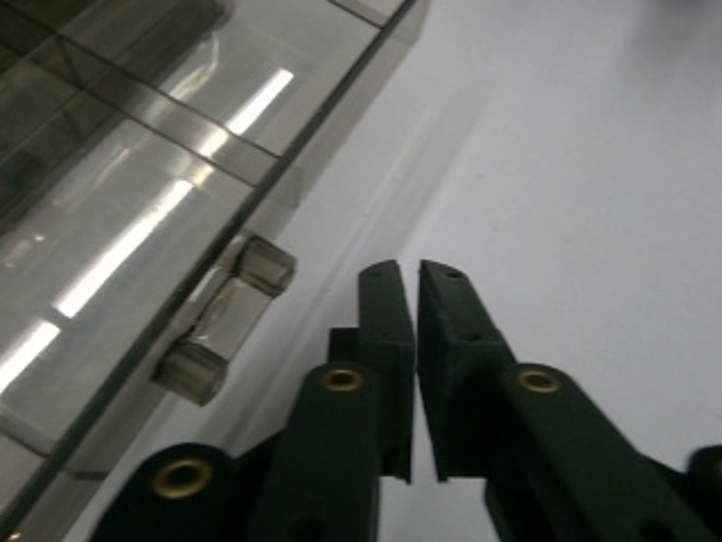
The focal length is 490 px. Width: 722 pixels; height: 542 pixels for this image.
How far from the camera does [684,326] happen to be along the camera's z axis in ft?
0.527

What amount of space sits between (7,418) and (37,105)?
86 mm

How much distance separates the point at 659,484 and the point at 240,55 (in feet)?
0.640

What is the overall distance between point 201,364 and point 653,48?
239 mm

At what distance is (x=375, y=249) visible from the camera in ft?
0.531

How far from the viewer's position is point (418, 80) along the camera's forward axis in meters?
0.197

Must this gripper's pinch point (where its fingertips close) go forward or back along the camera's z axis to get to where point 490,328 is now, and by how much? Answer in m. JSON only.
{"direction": "back", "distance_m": 0.035}

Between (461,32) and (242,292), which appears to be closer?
(242,292)

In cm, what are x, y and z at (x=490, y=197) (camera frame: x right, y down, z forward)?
(4.7, -2.6, 17.5)

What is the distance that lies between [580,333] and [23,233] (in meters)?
0.178

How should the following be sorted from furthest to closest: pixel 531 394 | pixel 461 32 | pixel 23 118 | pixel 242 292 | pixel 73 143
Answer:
pixel 461 32, pixel 73 143, pixel 23 118, pixel 242 292, pixel 531 394

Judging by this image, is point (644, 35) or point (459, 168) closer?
point (459, 168)

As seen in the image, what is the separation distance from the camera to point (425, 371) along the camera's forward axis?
0.088 metres

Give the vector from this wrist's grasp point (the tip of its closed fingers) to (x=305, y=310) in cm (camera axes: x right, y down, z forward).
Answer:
(-2.8, 0.5, 3.7)

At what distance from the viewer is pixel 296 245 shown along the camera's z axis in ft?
0.525

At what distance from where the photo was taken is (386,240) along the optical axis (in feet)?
0.537

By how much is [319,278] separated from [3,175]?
3.68 inches

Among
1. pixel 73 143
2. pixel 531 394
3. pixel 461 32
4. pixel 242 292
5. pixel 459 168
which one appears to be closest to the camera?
pixel 531 394

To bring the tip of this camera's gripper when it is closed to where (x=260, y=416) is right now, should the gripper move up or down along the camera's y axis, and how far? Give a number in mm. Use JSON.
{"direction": "down", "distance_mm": 33}

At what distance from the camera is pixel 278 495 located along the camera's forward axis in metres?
0.050

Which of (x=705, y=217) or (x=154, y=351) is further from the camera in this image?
(x=705, y=217)

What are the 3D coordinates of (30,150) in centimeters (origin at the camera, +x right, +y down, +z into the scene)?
(-9.5, -3.5, 14.1)

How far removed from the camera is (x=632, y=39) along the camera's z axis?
0.222 metres

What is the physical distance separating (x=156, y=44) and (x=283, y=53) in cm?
4.9

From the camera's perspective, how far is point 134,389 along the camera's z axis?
86 mm

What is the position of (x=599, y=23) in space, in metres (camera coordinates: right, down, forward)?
(0.110, -0.114, 0.224)

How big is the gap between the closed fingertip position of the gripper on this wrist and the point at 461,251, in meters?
0.058
